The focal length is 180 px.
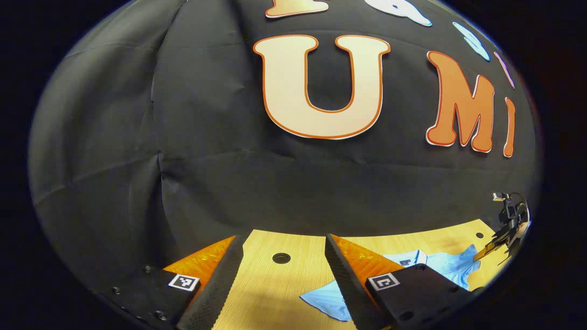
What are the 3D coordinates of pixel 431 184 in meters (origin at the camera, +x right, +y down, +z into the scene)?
(0.413, 0.066, 0.388)

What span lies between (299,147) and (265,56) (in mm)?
287

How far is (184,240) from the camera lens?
430mm

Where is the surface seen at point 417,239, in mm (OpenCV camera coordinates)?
(473, 313, 465)

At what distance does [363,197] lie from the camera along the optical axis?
1.501 feet

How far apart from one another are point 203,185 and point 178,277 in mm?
441

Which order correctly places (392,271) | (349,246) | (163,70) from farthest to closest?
(163,70), (349,246), (392,271)

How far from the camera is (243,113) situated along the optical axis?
43.4 cm

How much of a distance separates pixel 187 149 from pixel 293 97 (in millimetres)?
319

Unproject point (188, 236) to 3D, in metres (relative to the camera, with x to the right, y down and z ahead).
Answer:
(-0.339, 0.264, 0.439)

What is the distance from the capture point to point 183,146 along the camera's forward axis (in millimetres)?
395

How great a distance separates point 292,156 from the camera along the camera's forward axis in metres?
0.448

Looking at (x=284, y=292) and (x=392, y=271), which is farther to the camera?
(x=284, y=292)

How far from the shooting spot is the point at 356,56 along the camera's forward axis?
308 mm

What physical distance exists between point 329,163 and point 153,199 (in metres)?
0.505

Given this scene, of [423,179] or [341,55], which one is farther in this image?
[423,179]

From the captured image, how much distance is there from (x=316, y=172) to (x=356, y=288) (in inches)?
15.42

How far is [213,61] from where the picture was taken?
0.373 metres

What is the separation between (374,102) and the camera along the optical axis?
34.8 centimetres

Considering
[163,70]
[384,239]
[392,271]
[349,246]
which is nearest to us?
[392,271]

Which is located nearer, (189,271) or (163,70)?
(189,271)

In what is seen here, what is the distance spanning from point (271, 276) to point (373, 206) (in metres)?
0.371

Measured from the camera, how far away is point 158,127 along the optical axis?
0.347m
